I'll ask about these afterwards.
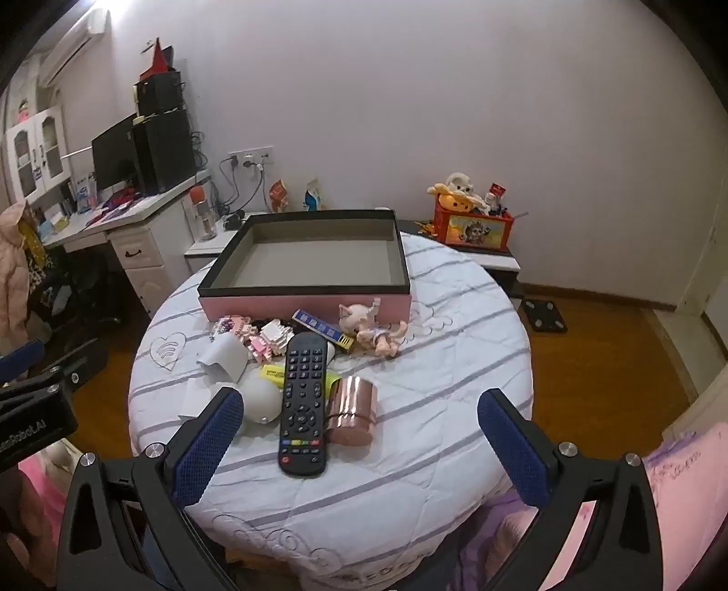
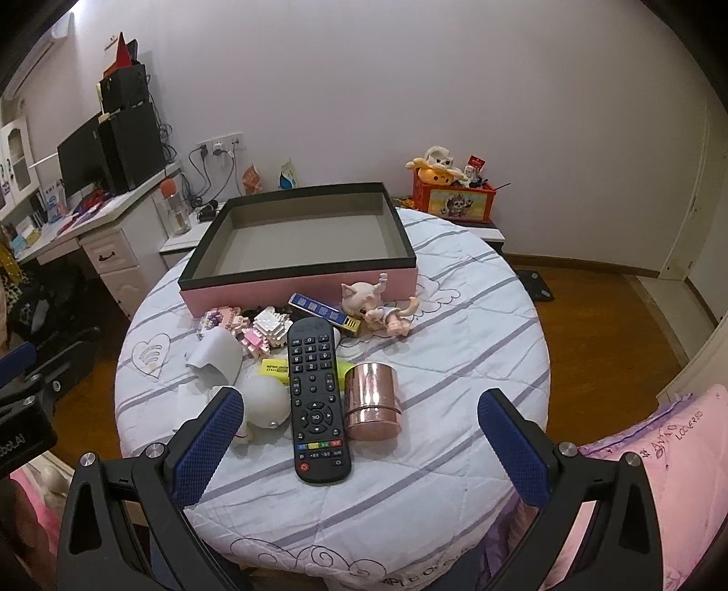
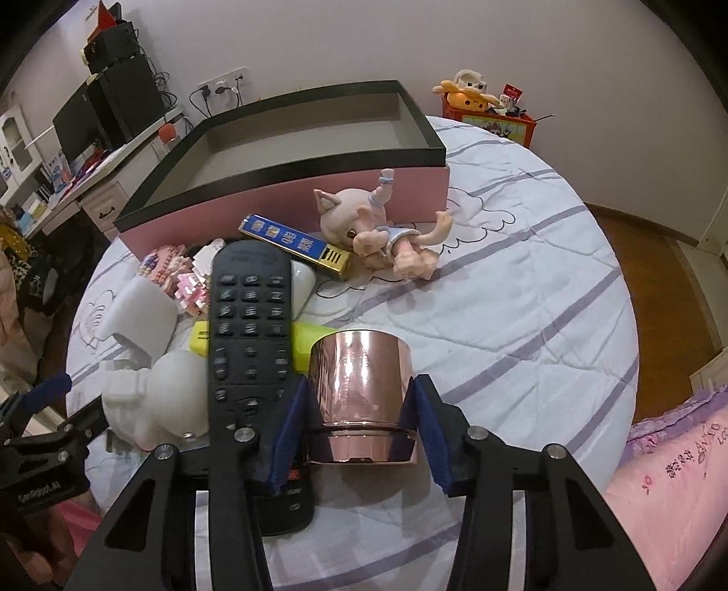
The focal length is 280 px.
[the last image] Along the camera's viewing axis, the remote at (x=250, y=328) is 5 inches out.
